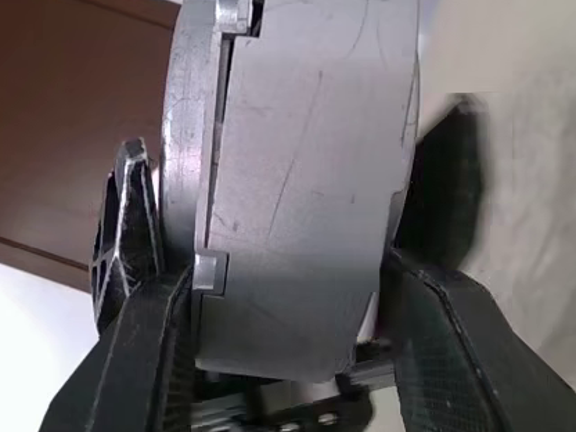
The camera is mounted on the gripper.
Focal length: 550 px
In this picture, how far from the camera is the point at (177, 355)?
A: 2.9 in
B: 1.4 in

A

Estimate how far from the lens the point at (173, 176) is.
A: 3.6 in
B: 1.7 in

A

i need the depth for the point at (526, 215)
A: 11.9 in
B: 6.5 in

A

